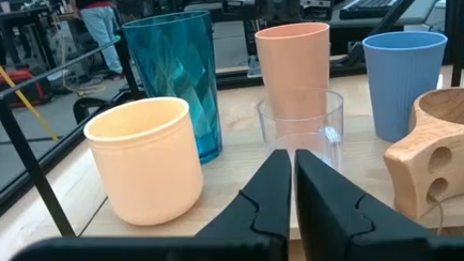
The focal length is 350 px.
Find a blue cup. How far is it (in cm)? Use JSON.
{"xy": [403, 54], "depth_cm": 32.4}
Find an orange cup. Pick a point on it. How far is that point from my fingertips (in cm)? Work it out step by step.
Where the fingertips would meet: at (292, 167), depth ≈ 11.0 cm
Orange cup: at (140, 135), depth ≈ 25.7 cm
Ahead = object depth − fingertip depth = 25.7 − 11.0 = 14.7 cm
Right of the fingertips ≈ -9.9 cm
Down from the fingertips ≈ 0.2 cm
Total distance = √(ahead² + right² + down²) = √(14.7² + (-9.9)² + 0.2²) = 17.7 cm
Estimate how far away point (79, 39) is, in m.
4.50
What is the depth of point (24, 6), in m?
4.26
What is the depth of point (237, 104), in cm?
68.5
